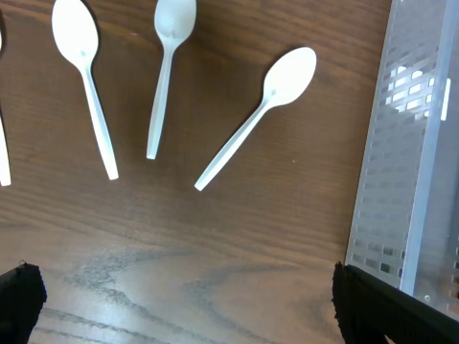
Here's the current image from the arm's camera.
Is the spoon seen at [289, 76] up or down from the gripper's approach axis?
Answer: up
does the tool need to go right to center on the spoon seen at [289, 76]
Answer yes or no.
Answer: Yes.
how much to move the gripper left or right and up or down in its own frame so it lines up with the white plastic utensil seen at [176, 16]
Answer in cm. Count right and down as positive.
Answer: (-0.7, -7.5)
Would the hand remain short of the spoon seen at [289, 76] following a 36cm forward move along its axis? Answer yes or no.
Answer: No.
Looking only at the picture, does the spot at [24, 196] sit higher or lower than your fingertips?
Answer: Higher.
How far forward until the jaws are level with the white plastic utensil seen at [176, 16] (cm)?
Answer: 25.1
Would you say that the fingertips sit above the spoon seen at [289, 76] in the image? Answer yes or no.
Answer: No.
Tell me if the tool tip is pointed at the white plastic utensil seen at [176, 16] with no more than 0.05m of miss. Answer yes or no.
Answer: No.
